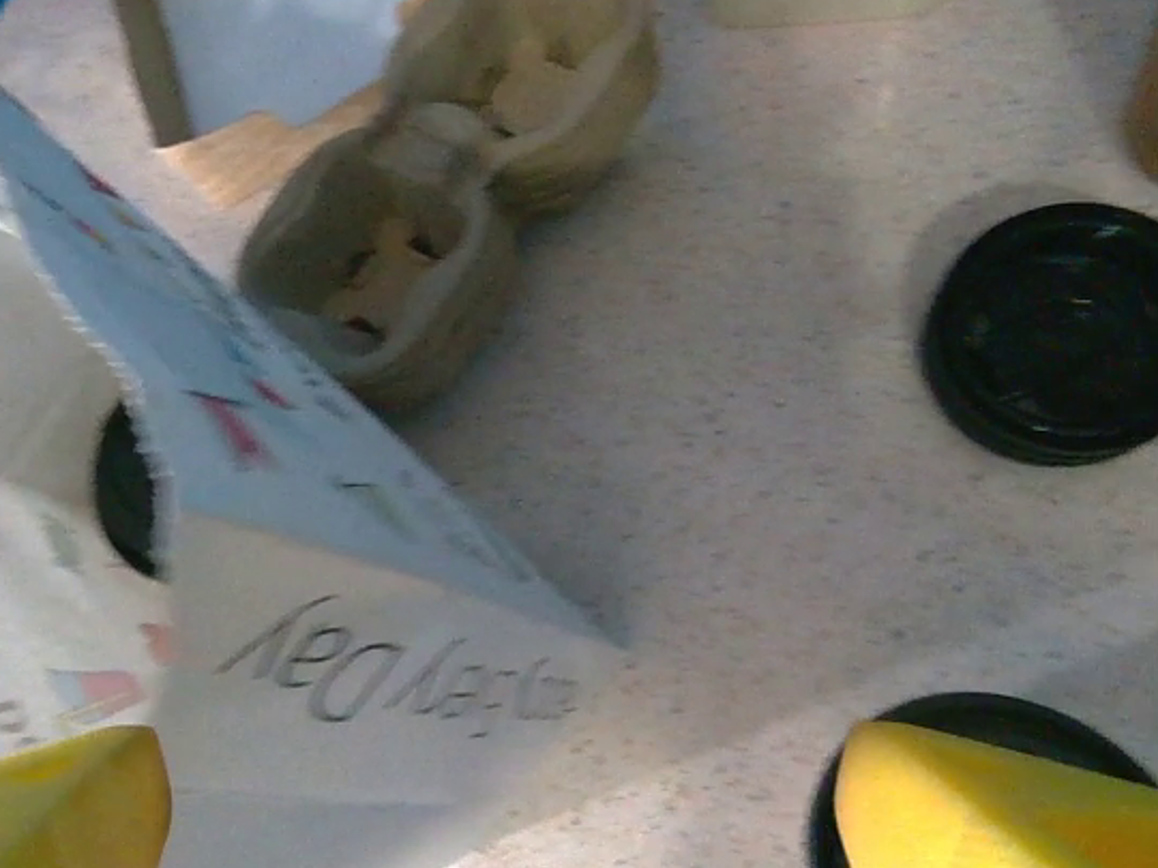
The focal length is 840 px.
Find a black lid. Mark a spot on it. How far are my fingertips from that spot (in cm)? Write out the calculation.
Where the fingertips would meet: pixel (500, 768), depth ~ 9.3 cm
Black lid: pixel (1049, 320), depth ~ 30.0 cm
Forward = object depth - fingertip depth = 30.0 - 9.3 = 20.7 cm
Right of the fingertips ~ 20.2 cm
Down from the fingertips ~ -8.4 cm
Straight-line distance = sqrt(forward**2 + right**2 + down**2) = sqrt(20.7**2 + 20.2**2 + (-8.4)**2) = 30.1 cm
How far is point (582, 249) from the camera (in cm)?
40.3
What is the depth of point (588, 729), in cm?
33.6
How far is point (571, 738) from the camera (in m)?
0.337
